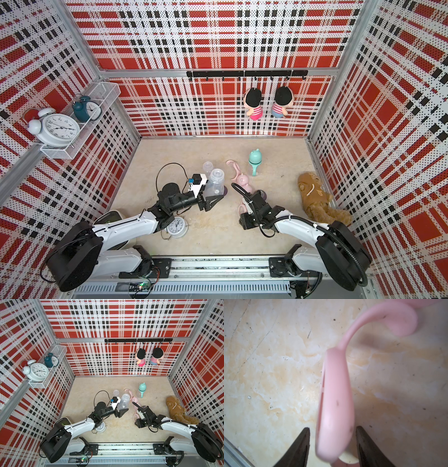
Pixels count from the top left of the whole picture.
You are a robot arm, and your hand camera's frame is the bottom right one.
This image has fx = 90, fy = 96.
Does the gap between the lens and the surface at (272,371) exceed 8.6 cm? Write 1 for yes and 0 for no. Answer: 1
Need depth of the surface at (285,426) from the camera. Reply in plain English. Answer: It's about 13.0 cm away.
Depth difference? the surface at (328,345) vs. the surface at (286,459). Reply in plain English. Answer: That's about 4.2 cm.
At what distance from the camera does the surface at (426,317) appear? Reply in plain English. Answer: 7.7 cm, roughly.
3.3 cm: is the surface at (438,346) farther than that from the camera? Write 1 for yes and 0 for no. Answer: 1
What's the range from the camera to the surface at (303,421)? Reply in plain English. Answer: Maybe 12.0 cm.
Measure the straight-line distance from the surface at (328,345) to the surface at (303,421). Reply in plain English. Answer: Roughly 9.3 cm.
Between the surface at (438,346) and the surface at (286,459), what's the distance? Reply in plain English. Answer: My estimate is 13.4 cm.
